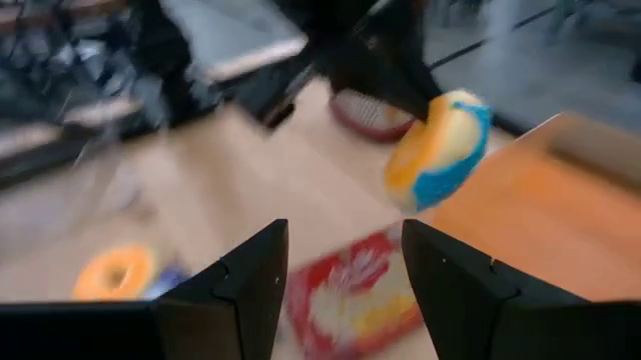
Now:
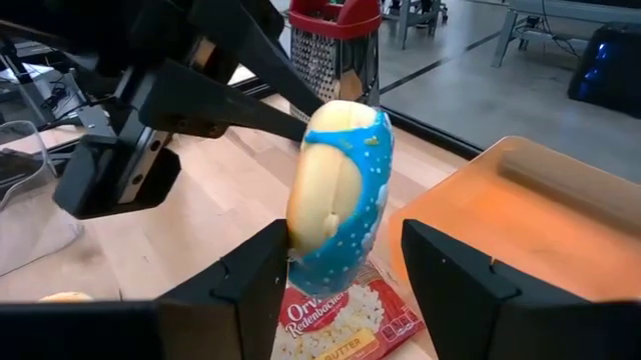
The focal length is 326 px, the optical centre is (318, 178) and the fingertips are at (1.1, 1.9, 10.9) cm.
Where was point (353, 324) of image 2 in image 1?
[391, 292]
